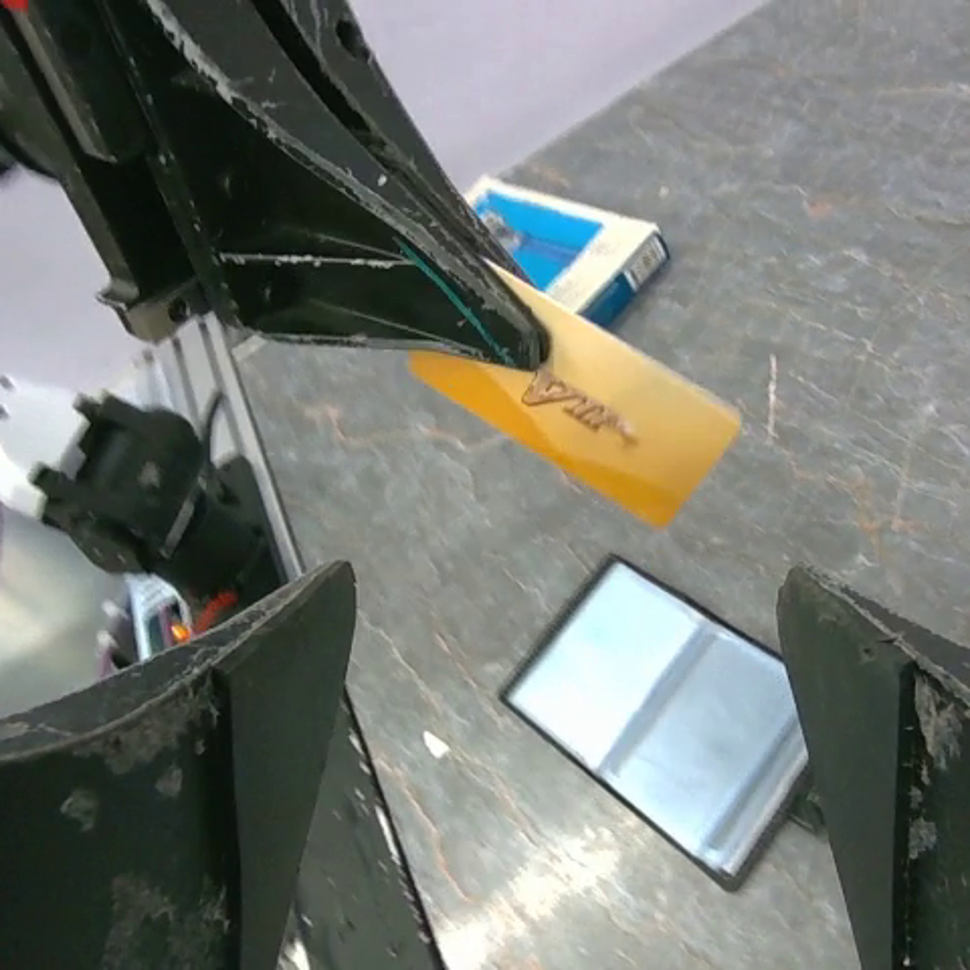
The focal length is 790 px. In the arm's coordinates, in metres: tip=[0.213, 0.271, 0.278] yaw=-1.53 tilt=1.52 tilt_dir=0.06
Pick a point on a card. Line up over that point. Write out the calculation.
Card: pixel (603, 413)
Where the gripper would land: (749, 852)
Offset right in the picture ~ 0.004 m
Offset up in the picture ~ 0.057 m
Picture right, in the arm's axes = (cos(yaw), sin(yaw)) = (cos(-1.53), sin(-1.53)) = (0.041, -0.999)
Picture up, in the arm's axes = (-sin(yaw), cos(yaw)) = (0.999, 0.041)
Move = offset right * picture right + offset up * picture up = 0.004 * (0.041, -0.999) + 0.057 * (0.999, 0.041) = (0.057, -0.002) m
Goal = tip + move = (0.213, 0.271) + (0.057, -0.002) = (0.270, 0.269) m
Distance to move = sqrt(0.057**2 + (-0.002)**2) = 0.057 m
Lined up already (within 0.02 m)? 0.057 >= 0.02, so no
